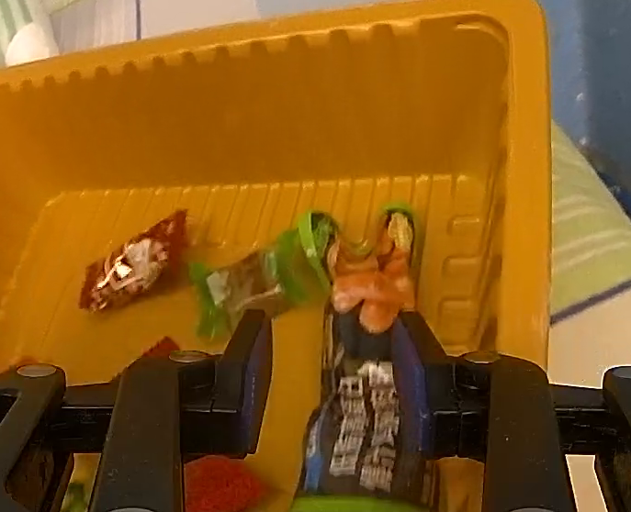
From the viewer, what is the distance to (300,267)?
0.243m

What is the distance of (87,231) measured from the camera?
0.312m

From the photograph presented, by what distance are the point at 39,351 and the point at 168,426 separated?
9.14 inches

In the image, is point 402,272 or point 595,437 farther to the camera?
point 402,272

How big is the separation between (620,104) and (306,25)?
77.3 cm

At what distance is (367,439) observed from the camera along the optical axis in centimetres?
19.6

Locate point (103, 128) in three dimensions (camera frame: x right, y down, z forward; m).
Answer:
(-0.093, -0.054, 0.289)

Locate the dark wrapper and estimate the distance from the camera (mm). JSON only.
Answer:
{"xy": [366, 433], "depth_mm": 198}

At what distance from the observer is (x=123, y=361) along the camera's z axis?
0.876 feet

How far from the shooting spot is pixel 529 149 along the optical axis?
0.565 ft

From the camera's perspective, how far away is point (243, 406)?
0.315 feet

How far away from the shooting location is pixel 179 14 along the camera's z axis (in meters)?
0.389

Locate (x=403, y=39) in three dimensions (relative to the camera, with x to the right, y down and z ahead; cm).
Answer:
(2.9, -7.0, 21.7)

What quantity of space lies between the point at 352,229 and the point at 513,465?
0.629 feet

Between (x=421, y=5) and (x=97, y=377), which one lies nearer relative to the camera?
(x=421, y=5)

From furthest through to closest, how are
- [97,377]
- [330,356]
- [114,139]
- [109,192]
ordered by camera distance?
1. [109,192]
2. [114,139]
3. [97,377]
4. [330,356]

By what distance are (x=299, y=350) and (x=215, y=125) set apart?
0.316ft

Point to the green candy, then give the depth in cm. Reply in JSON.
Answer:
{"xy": [242, 286], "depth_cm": 24.6}

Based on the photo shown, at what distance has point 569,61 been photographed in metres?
0.845
